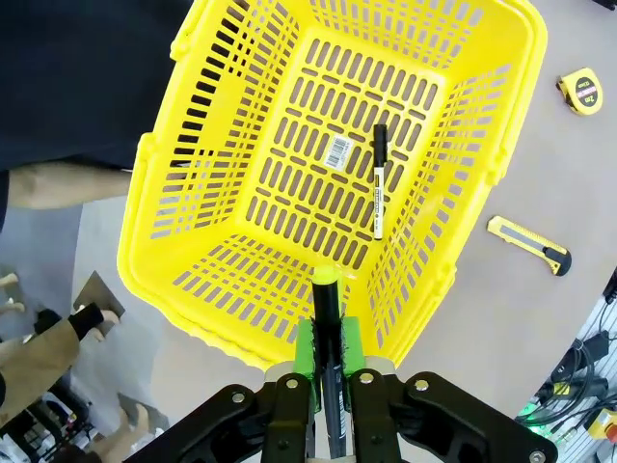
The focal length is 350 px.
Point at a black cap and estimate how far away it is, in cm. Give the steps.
Position in the image: (380, 130)
Opposite edges: (380, 124), (380, 166)
Size in the image = 166 - 124 = 42 px
Real size ≈ 4.8 cm
Distance = focal length × real size / size in the image = 350 × 4.8 / 42 = 40.0 cm
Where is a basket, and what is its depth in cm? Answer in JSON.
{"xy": [252, 193], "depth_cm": 44.1}
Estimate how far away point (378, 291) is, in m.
0.356
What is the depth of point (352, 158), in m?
0.407
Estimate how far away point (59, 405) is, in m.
1.926
